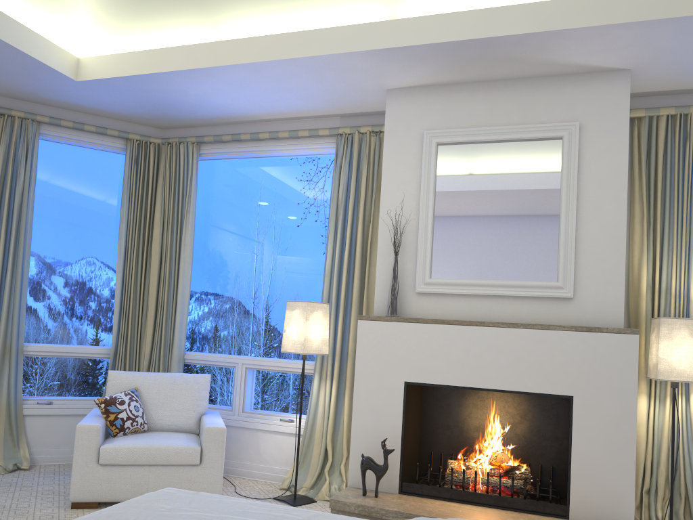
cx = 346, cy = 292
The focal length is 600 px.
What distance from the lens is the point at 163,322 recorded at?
438cm

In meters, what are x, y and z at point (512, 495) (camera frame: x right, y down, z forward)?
(0.86, 1.06, 3.11)

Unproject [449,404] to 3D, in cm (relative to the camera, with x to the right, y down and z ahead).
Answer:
(63, 69, 366)

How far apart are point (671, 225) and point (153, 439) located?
10.3 feet

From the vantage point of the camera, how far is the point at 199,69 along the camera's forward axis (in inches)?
137

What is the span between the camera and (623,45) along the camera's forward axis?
2911 millimetres

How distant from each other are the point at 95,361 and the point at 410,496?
98.4 inches

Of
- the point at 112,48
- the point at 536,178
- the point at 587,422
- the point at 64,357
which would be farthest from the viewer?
the point at 64,357

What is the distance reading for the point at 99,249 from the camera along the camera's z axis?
443cm

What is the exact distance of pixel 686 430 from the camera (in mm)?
3185

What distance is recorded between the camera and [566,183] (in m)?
3.18

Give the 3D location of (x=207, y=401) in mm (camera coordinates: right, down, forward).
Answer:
(-894, 700, 3852)

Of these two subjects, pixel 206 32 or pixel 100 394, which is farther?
pixel 100 394

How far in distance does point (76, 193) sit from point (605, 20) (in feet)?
11.8

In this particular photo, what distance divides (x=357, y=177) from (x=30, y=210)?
7.44 ft

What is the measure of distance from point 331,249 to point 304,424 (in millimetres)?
1172

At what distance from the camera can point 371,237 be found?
387 cm

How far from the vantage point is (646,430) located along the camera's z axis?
10.7 ft

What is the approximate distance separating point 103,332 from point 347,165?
218cm

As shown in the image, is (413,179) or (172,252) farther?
(172,252)

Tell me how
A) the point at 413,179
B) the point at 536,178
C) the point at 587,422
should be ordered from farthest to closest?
the point at 413,179, the point at 536,178, the point at 587,422

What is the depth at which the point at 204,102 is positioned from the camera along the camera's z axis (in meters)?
4.00

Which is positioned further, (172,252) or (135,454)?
(172,252)
